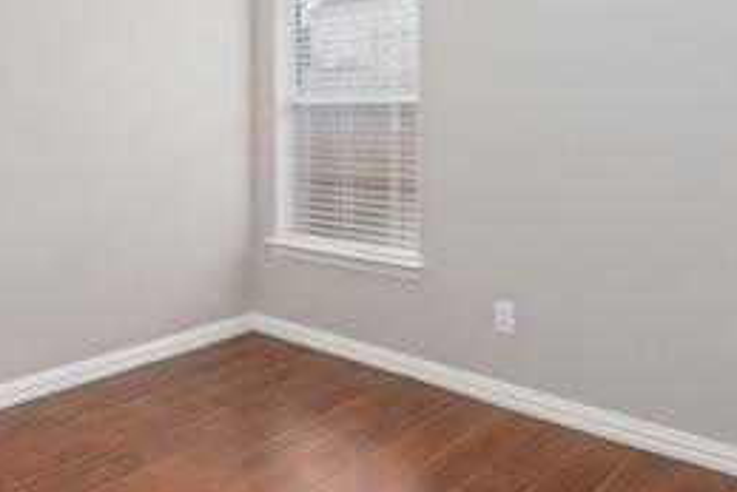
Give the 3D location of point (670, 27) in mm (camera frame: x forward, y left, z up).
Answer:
(2628, -1037, 784)

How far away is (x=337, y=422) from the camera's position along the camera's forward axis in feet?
9.84

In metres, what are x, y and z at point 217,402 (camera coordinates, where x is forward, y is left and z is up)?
(3.12, 0.64, -0.62)

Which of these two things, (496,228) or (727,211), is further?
(496,228)

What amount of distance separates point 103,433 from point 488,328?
62.3 inches

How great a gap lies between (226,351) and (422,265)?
110 centimetres

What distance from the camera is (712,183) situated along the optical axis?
265 centimetres

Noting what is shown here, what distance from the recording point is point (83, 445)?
270 cm

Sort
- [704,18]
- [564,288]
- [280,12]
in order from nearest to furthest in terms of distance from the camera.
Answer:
1. [704,18]
2. [564,288]
3. [280,12]

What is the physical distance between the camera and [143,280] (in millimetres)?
3432

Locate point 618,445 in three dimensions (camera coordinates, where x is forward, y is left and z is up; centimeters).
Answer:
(295, -86, -67)

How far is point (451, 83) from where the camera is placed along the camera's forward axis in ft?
10.4

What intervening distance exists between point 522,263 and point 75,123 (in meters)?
1.96

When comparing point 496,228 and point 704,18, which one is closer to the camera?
point 704,18

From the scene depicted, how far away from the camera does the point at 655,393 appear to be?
2.89 meters

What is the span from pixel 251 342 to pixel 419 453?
1355 mm

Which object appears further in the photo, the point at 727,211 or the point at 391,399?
the point at 391,399

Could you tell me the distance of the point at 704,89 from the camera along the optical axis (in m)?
2.61

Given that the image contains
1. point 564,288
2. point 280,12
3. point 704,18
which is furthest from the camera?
point 280,12

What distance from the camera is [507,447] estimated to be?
9.43 feet

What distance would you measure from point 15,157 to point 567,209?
86.7 inches

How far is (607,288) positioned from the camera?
9.59 feet

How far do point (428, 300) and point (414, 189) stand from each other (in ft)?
1.63
